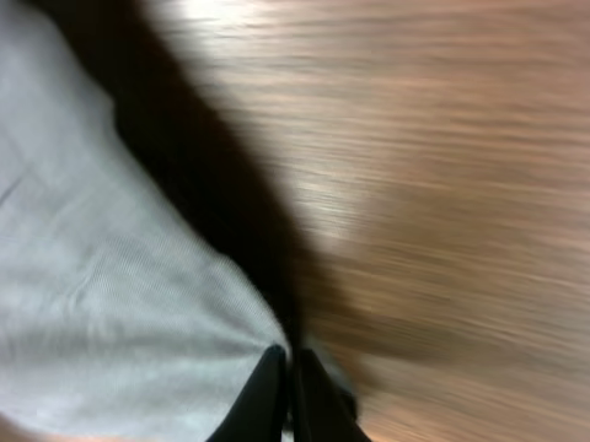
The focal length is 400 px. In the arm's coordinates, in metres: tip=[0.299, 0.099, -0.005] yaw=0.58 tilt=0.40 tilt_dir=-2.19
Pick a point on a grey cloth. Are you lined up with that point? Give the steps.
Grey cloth: pixel (86, 325)
Going straight down, the gripper lands at: (299, 341)
Gap right in the picture ≈ -0.079 m
Gap up in the picture ≈ -0.026 m, ignoring height (the point only appears above the landing spot because of the viewpoint)
Picture right, in the arm's axes = (cos(yaw), sin(yaw)) = (cos(0.58), sin(0.58)) = (0.836, 0.548)
Picture up, in the arm's axes = (-sin(yaw), cos(yaw)) = (-0.548, 0.836)
Move = gap right × picture right + gap up × picture up = -0.079 × (0.836, 0.548) + (-0.026) × (-0.548, 0.836) = (-0.052, -0.065) m
Goal = tip + move = (0.299, 0.099) + (-0.052, -0.065) = (0.247, 0.034) m
Length of the move = √((-0.052)² + (-0.065)²) = 0.083 m
Lined up (within 0.02 m)? 0.083 ≥ 0.02, so no
